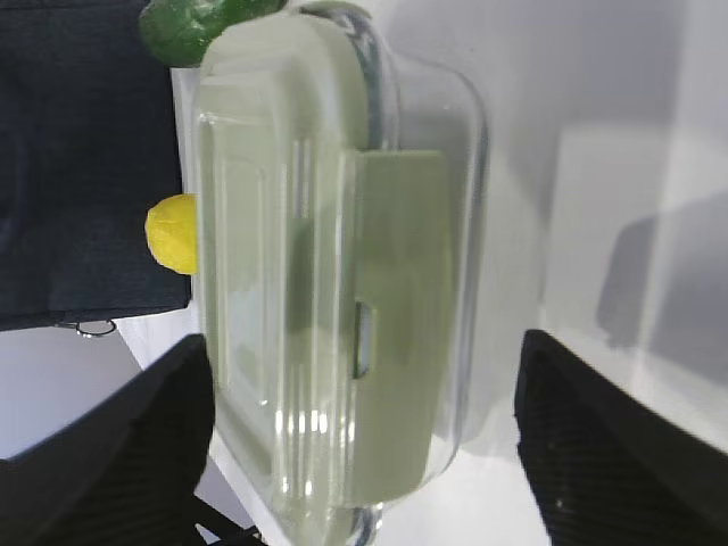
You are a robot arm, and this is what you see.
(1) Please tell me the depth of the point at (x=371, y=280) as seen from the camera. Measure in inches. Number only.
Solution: 5.0
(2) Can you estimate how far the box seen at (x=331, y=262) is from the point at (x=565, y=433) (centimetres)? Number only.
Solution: 6.0
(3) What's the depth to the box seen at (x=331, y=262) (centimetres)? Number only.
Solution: 12.7
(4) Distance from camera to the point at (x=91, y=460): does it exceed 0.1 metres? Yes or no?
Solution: no
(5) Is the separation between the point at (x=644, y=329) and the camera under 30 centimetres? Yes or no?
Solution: yes
